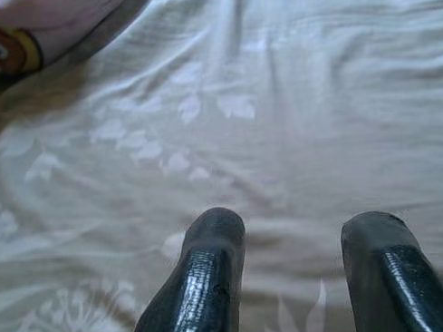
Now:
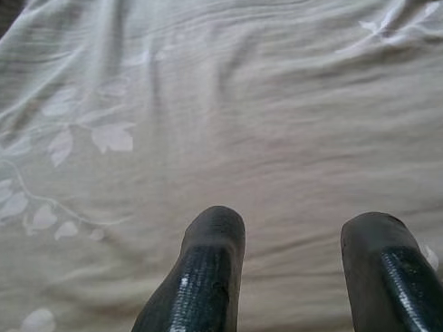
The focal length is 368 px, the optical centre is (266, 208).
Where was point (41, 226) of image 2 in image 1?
[175, 168]
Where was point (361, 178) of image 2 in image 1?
out of view
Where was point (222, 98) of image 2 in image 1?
[333, 85]
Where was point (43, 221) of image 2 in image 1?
[178, 165]
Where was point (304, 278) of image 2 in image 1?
[415, 235]
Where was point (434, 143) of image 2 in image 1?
out of view
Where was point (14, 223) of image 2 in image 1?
[151, 164]
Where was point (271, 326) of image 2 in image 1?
hidden
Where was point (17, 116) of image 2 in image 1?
[150, 80]
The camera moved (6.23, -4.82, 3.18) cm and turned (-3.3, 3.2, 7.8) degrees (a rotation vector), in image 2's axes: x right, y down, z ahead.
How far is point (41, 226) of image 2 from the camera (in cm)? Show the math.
Match in image 1: (175, 168)
Lens distortion: small
Without the rotation = (175, 168) rotated by (3.3, -3.2, -7.8) degrees = (146, 160)
Shift in x = 146 - 41 = 105 px
Pixels from centre = 146 - 266 = -120 px
Depth = (focal length * move right - pixels from centre * move ahead) / shift = (368 * 6.23 - (-120) * 3.18) / 105 = (2292.64 - (-381.6)) / 105 = 2674.24 / 105 = 25.5 cm
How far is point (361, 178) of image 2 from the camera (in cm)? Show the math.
Match in image 1: out of view, so can't triangulate
Depth by eye: about 24.2 cm
